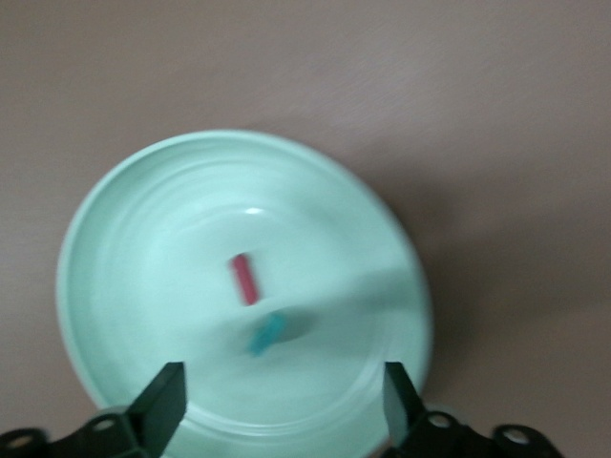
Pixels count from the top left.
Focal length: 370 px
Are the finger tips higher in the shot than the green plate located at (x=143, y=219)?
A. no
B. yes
A.
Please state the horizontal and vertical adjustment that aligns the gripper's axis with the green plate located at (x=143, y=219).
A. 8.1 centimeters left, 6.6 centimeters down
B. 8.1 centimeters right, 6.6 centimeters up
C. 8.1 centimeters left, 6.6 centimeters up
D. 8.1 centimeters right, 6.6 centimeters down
C.
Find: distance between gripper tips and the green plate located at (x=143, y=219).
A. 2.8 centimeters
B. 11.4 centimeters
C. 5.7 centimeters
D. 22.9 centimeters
B.
